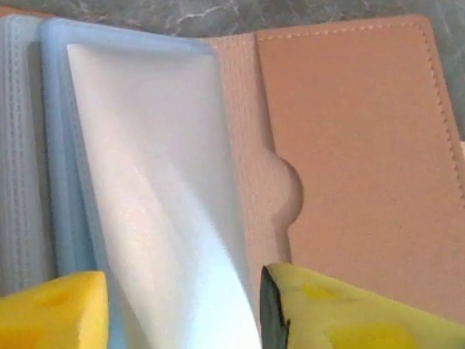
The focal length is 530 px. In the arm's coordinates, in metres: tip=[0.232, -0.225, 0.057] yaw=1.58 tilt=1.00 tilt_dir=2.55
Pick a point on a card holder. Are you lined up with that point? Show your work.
Card holder: pixel (357, 140)
Spot straight below the gripper: (59, 288)
Gap right in the image ≈ 0.079 m
Gap up in the image ≈ 0.042 m
Image right, in the arm's axes = (cos(yaw), sin(yaw)) = (cos(1.58), sin(1.58)) = (-0.009, 1.000)
Image up, in the arm's axes = (-sin(yaw), cos(yaw)) = (-1.000, -0.009)
Move = gap right × image right + gap up × image up = 0.079 × (-0.009, 1.000) + 0.042 × (-1.000, -0.009) = (-0.043, 0.079) m
Target = tip + move = (0.232, -0.225) + (-0.043, 0.079) = (0.189, -0.146) m
Length of the move = √((-0.043)² + 0.079²) = 0.090 m
Lined up (within 0.02 m)? 0.090 ≥ 0.02, so no
